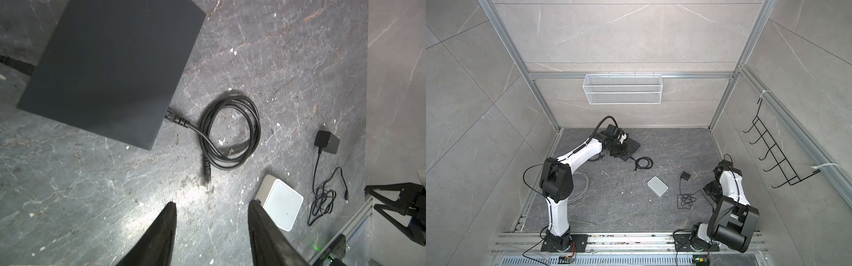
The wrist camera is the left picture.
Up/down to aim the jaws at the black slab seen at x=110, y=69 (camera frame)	Up.
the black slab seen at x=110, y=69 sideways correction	Left: 9 cm.
